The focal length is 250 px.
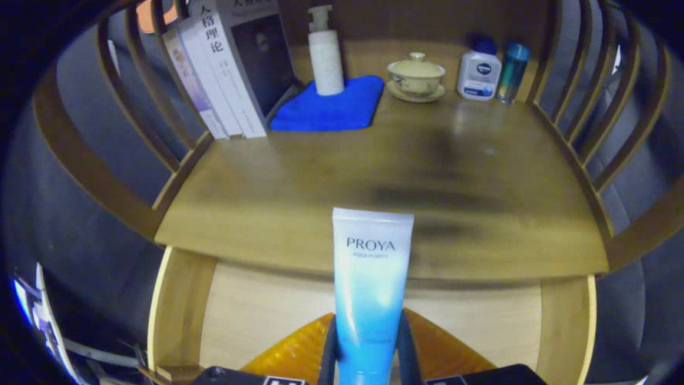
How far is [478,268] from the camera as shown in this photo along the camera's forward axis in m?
0.169

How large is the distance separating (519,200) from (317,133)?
0.257 m

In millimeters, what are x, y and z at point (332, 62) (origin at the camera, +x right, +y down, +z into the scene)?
(-21, -224, 321)

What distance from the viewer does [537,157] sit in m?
0.240

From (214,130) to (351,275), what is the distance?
33.6cm

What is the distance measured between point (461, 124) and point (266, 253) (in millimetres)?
299

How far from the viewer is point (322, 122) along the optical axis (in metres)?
0.311

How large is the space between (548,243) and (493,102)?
291mm

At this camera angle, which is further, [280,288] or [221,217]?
[280,288]

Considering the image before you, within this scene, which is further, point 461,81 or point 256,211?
point 461,81

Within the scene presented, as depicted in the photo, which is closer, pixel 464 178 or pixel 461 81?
pixel 464 178

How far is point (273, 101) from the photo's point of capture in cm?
33.3

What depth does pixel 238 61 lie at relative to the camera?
0.230 meters

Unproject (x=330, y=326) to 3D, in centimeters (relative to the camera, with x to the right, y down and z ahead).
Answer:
(-0.8, 8.0, 11.3)

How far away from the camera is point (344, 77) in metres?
0.391

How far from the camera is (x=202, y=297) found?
0.949ft

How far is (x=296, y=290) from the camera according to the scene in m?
0.303

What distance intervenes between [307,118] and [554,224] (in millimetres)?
327

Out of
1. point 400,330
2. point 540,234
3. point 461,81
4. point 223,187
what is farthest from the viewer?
point 461,81

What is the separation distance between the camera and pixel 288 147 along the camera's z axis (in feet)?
1.000

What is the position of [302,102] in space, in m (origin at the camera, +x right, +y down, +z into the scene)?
(-0.062, -0.155, 0.347)

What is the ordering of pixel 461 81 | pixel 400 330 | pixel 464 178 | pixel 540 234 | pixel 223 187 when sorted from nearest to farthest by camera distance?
pixel 400 330 → pixel 540 234 → pixel 464 178 → pixel 223 187 → pixel 461 81

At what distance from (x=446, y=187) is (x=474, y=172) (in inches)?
1.71
